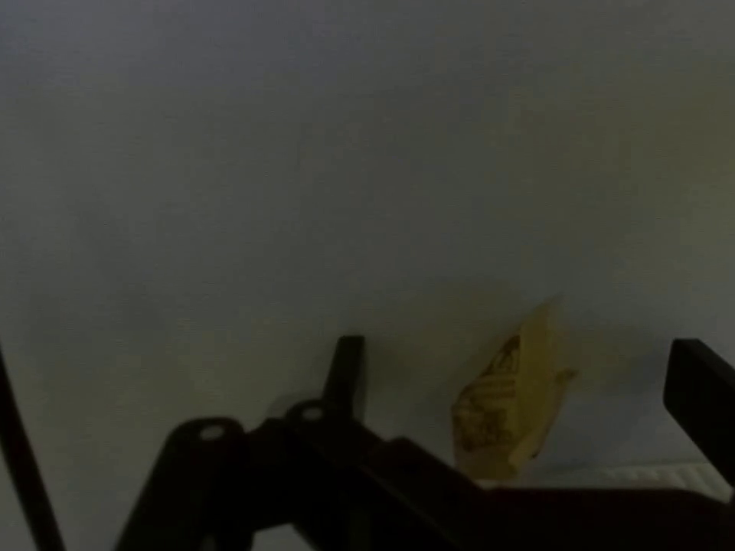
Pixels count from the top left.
nearest to cam (the surface at x=605, y=262|the surface at x=45, y=458) ... The surface at x=605, y=262.
the surface at x=716, y=475 or the surface at x=136, y=92 in front ... The surface at x=136, y=92.
camera-to-surface at x=682, y=187 distance ... 13.9cm.
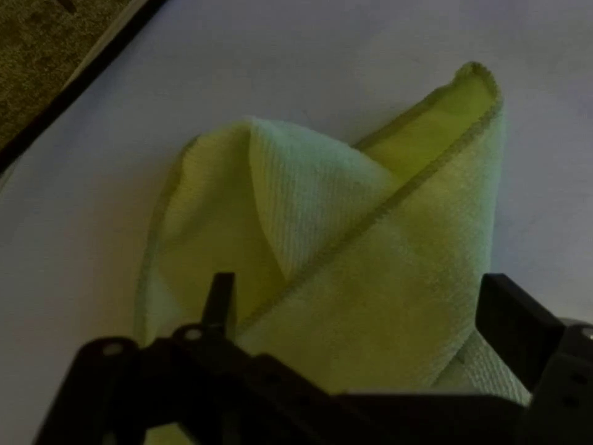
nearest to cam (the surface at x=396, y=345|the surface at x=557, y=93) ... The surface at x=396, y=345.
the surface at x=436, y=406 or the surface at x=31, y=62 in front ... The surface at x=436, y=406.
camera-to-surface at x=376, y=227 distance ... 18.1cm.
